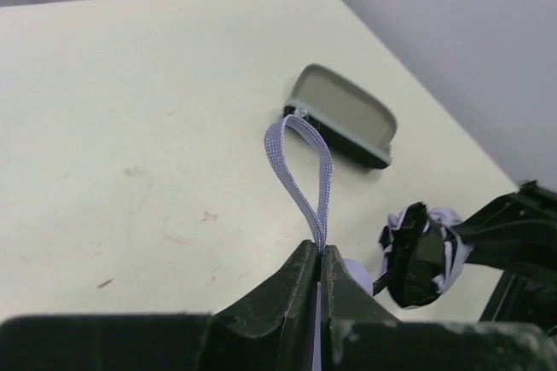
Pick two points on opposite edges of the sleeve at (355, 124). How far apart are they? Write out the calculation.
Real span ~ 18.3 cm
Endpoints: (294, 83), (390, 147)
Apparent span = sqrt((390 - 294)**2 + (147 - 83)**2) = 115 px
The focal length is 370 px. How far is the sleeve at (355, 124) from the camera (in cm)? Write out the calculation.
Depth = focal length * real span / apparent span = 370 * 18.3 / 115 = 58.9 cm
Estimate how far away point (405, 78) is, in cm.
79.0
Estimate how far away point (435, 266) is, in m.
0.309
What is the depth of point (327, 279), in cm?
10.0
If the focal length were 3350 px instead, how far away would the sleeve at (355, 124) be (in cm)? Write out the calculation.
Depth = focal length * real span / apparent span = 3350 * 18.3 / 115 = 533.1 cm
